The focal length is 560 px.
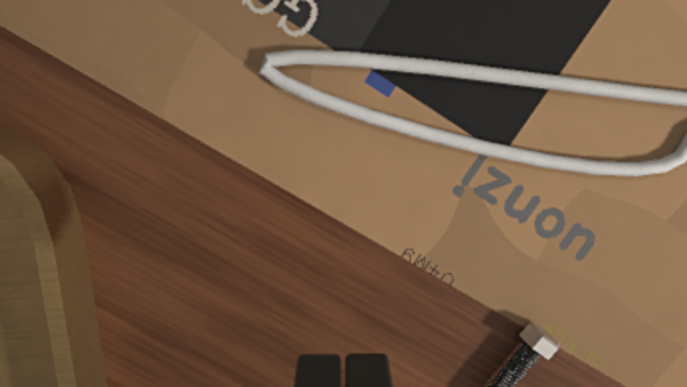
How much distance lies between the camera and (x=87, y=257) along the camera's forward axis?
0.155m

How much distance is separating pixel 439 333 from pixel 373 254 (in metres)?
0.029

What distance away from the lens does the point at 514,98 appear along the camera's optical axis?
0.480ft

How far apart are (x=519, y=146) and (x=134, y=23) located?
0.105 m

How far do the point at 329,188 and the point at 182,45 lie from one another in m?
0.053

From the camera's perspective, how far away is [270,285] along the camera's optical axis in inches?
6.18

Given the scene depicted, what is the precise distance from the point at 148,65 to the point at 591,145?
0.388ft

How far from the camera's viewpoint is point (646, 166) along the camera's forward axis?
0.480 feet

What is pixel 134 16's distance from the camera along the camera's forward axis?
143 mm

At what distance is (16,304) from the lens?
155 millimetres

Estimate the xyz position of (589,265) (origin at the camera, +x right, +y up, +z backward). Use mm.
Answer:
(68, -20, -155)

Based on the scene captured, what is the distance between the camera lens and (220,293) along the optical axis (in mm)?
158

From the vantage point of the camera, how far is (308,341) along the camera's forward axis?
0.160 metres

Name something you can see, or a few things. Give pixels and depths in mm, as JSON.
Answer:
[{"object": "bolt", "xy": [519, 365], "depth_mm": 154}]

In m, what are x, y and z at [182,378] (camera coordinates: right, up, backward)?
(-0.046, -0.053, -0.163)
